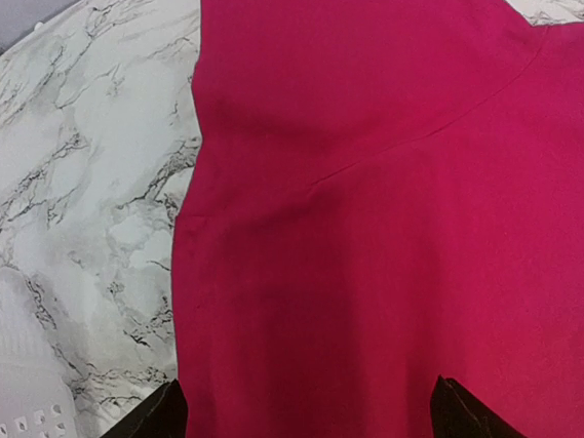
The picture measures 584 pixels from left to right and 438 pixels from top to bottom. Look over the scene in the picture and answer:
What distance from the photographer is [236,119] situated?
0.523 ft

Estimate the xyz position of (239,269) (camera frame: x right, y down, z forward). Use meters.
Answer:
(-0.022, 0.021, 0.142)

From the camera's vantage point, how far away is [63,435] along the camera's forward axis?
0.127 m

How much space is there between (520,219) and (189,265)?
145 millimetres

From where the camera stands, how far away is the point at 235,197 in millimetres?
149

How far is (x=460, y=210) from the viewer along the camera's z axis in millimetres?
128

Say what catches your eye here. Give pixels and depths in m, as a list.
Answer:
- clothing (381,227): 0.134 m

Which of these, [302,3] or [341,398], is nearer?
[341,398]

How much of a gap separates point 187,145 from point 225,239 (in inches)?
2.18

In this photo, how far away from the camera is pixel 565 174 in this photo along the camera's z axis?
0.396 ft

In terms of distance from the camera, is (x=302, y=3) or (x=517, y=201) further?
(x=302, y=3)

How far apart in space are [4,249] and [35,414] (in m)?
0.131

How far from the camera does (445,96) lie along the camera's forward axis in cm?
14.0

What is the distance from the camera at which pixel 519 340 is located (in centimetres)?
11.2

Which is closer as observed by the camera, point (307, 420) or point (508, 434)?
point (508, 434)

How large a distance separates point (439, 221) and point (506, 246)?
0.031m

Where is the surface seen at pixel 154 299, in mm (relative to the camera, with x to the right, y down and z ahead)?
(-66, 38, 153)

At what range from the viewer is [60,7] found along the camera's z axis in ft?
0.812
